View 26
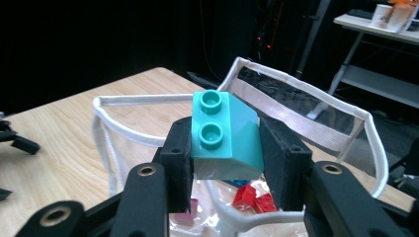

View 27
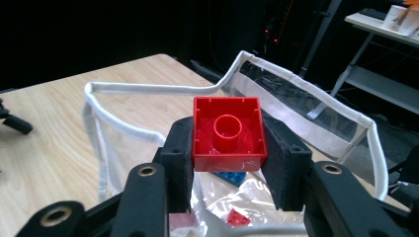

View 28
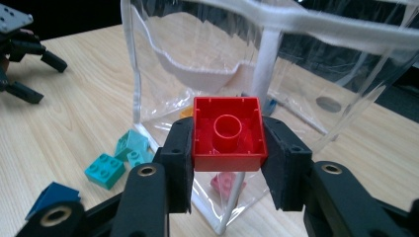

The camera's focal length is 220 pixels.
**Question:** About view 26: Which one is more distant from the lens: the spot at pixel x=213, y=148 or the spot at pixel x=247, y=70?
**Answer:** the spot at pixel x=247, y=70

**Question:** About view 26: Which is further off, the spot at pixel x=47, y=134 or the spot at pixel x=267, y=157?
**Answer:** the spot at pixel x=47, y=134

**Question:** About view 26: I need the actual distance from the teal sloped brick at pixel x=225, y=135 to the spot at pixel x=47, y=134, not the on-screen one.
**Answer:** 49.7 cm

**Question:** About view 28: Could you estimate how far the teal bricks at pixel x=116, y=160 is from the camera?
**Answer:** 25.8 cm

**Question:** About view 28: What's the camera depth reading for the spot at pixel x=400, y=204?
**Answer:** 27.6 cm

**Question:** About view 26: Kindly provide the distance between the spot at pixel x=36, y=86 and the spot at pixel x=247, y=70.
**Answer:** 131.0 cm

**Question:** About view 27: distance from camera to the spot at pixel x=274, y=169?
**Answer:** 8.2 cm

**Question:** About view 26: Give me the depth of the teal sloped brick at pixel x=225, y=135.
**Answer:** 9.0 cm

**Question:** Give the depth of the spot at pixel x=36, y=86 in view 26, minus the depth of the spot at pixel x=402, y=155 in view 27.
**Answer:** -34.5 cm

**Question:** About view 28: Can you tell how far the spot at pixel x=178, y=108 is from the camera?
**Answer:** 36.8 cm

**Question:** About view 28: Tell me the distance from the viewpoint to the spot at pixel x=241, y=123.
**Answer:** 11.5 cm

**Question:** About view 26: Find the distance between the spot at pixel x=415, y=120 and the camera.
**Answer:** 173.4 cm

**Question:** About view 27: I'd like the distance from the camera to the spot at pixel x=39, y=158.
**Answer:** 36.0 cm

